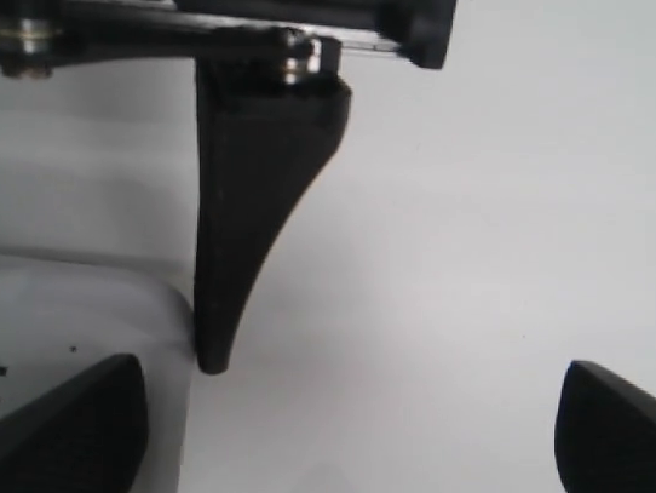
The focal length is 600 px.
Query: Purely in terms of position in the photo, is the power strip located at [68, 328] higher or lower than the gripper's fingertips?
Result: Higher
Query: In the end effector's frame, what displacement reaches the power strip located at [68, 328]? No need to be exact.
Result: Left by 62 millimeters, up by 14 millimeters, forward by 19 millimeters
